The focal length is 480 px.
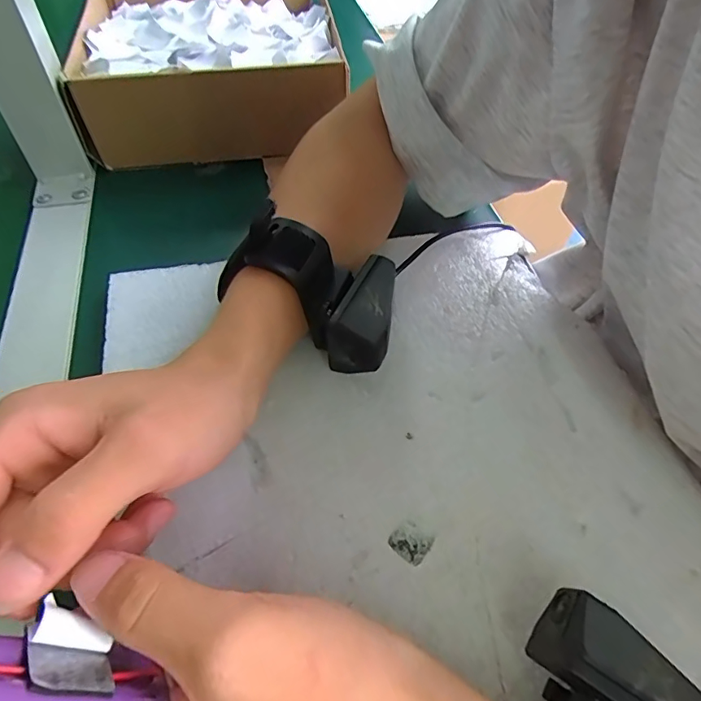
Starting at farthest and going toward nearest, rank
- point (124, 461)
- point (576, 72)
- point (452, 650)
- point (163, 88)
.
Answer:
point (163, 88), point (576, 72), point (452, 650), point (124, 461)

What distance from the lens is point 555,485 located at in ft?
0.772

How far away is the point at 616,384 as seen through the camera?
0.881 ft

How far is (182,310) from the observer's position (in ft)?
0.937

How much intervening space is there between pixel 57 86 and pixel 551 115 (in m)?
0.321

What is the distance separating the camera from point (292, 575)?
0.207 meters

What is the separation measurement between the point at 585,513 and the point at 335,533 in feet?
0.386

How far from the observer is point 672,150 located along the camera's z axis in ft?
0.619

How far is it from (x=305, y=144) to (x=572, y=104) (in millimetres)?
149

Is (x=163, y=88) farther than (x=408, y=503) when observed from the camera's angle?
Yes

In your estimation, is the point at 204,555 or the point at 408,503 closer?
the point at 204,555

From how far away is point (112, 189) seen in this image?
14.64 inches

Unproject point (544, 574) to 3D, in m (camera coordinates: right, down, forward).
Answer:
(0.084, 0.097, 0.213)

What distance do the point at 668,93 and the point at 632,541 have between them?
196mm

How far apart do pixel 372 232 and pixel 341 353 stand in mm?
97

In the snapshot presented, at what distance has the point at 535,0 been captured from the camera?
217mm

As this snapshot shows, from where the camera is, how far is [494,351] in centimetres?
28.0

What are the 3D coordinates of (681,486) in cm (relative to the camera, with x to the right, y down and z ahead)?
(16.0, 6.6, 23.7)

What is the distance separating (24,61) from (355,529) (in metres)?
0.396

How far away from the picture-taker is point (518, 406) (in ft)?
0.851

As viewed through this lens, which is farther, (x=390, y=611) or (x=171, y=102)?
(x=171, y=102)

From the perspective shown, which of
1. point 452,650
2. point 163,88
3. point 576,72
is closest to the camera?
point 452,650

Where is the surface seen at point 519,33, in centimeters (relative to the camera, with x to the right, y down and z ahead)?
(8.1, -15.2, 22.8)
